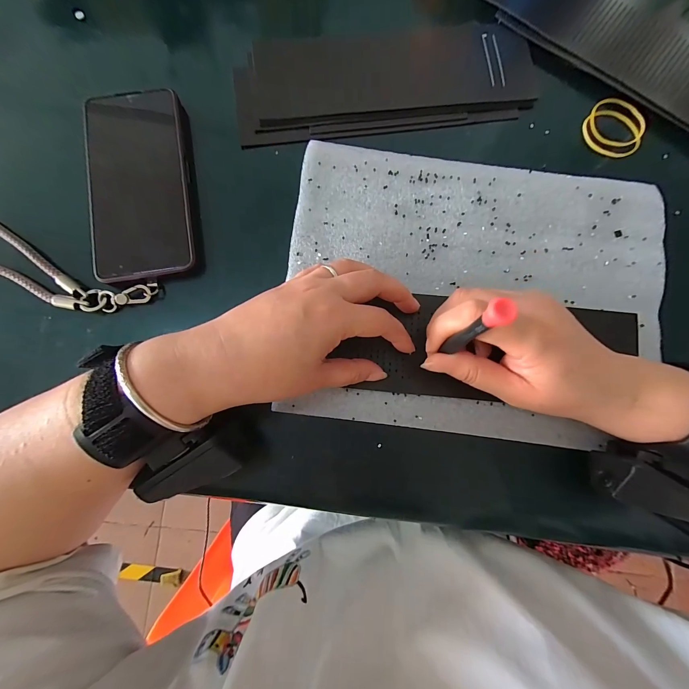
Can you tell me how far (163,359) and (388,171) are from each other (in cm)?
22.7

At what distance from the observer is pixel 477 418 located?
233 mm

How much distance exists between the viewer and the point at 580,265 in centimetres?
24.9

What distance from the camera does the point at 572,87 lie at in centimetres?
28.3

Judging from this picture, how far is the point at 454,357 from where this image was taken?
191 millimetres

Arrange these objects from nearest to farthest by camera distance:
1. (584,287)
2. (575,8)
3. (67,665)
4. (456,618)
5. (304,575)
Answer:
(67,665) → (456,618) → (304,575) → (584,287) → (575,8)

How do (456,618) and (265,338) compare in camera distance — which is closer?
(265,338)

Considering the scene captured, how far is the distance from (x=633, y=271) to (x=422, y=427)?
0.718ft

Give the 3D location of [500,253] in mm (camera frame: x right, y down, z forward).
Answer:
(130, -76, 249)

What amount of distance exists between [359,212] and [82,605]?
32.8cm

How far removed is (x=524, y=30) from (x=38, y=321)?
496 millimetres

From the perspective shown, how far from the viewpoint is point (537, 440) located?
0.23m

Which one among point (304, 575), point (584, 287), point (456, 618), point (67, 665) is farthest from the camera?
point (584, 287)

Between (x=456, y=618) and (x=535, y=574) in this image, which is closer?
(x=456, y=618)

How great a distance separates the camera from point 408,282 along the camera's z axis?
9.80 inches

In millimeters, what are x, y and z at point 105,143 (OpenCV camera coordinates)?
(-199, -168, 248)

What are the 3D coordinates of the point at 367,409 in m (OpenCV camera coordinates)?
(0.018, 0.051, 0.233)

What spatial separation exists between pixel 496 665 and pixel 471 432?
0.423ft

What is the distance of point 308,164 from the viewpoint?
0.25 m

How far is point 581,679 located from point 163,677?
8.85 inches

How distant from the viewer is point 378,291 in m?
0.21

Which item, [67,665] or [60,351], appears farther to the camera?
[60,351]

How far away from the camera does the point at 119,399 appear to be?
0.15 m
